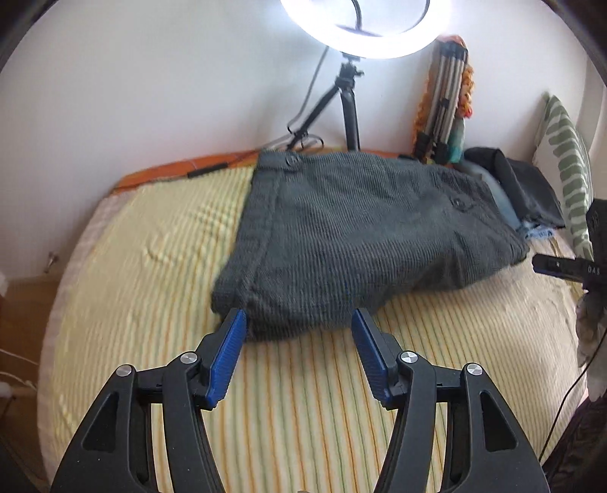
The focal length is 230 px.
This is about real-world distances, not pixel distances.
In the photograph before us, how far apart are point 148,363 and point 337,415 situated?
158 mm

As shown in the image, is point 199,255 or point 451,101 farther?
point 451,101

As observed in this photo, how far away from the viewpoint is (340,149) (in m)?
0.44

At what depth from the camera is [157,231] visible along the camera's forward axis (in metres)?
0.25

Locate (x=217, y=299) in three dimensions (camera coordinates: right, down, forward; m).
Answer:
(-0.061, 0.035, 0.164)

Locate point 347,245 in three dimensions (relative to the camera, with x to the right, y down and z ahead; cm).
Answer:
(3.9, -0.5, 18.7)

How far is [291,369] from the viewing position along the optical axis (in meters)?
0.16

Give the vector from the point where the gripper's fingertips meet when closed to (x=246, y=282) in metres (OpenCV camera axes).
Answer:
(-0.041, -0.012, 0.045)

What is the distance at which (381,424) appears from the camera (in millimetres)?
132

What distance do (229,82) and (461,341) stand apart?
0.48m

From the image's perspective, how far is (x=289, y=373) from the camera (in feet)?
0.53

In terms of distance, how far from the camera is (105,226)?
25.9cm

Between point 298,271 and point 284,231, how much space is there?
2.34 inches

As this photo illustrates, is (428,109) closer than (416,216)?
No

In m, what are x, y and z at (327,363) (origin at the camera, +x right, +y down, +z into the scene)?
(0.022, 0.087, 0.167)

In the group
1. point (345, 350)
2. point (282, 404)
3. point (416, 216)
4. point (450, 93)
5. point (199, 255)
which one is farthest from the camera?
point (450, 93)

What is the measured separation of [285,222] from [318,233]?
0.04 meters

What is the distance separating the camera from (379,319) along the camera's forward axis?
0.20 metres

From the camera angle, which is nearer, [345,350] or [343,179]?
[345,350]

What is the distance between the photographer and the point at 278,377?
158 millimetres

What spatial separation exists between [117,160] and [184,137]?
16.4 centimetres

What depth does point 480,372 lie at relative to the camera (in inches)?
2.44

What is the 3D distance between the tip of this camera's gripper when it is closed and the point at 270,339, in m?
0.05

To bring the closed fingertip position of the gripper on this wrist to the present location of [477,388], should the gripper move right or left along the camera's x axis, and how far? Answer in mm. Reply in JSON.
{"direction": "right", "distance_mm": 65}

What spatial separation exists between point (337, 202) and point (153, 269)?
8.80 inches

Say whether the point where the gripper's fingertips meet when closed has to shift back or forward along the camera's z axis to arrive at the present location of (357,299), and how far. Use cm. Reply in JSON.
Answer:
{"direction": "forward", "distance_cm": 2.7}

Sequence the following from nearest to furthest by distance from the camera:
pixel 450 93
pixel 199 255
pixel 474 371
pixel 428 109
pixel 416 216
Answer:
1. pixel 474 371
2. pixel 199 255
3. pixel 416 216
4. pixel 450 93
5. pixel 428 109
